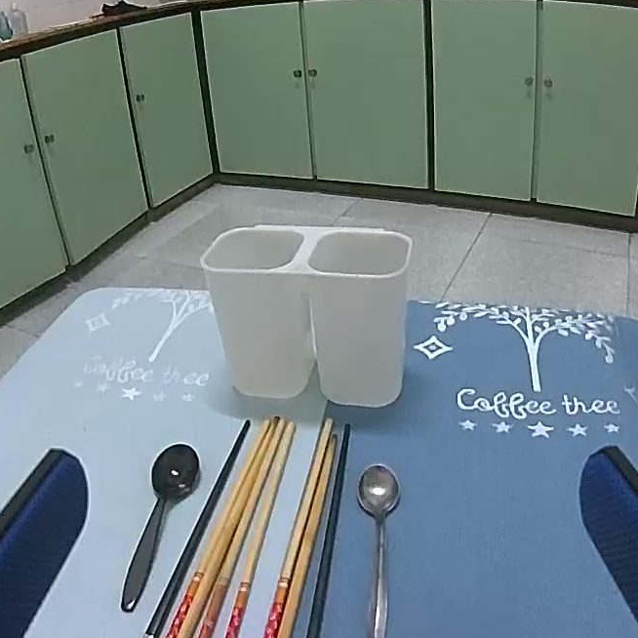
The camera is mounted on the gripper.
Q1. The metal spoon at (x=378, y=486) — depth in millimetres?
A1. 388 millimetres

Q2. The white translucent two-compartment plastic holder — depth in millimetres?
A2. 435 millimetres

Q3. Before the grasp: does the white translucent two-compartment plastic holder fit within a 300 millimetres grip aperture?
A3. yes

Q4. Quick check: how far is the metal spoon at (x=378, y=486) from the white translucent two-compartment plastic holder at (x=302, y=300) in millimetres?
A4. 143 millimetres

